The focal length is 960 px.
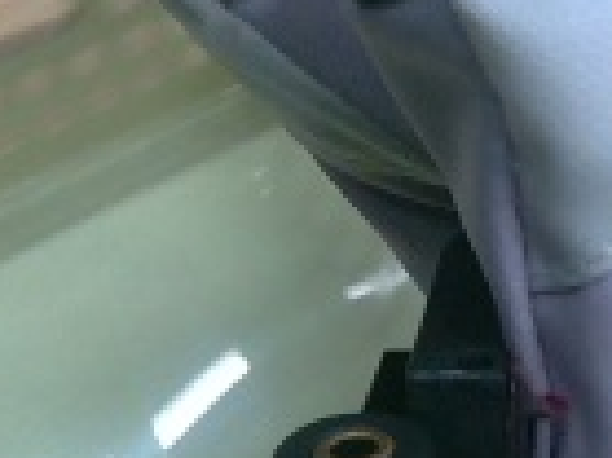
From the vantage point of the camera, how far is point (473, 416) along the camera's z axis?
7.7cm

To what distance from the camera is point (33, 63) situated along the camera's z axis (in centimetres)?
29.0

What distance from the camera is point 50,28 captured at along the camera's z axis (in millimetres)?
285

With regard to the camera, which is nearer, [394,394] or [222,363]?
[394,394]

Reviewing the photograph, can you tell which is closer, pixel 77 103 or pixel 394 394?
pixel 394 394

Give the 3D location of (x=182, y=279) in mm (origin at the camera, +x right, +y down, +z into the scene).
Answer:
(-34, 15, 299)

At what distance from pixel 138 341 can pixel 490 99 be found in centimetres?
23.1

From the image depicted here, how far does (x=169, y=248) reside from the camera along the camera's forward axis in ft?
0.996

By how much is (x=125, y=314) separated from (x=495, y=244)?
23.0 cm

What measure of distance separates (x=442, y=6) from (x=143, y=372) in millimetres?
229

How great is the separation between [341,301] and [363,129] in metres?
0.203

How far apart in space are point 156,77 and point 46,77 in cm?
3.2

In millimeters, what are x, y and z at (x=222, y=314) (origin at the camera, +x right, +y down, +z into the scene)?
(-23, 25, 293)

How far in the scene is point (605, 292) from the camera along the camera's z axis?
72 millimetres

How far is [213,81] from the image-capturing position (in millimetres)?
325

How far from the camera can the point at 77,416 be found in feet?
0.925

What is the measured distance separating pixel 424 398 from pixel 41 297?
0.773 feet

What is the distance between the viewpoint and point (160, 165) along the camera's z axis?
31.6cm

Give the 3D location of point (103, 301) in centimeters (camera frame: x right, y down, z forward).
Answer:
(-5.5, 2.1, 29.7)

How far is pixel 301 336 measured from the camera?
0.948 feet
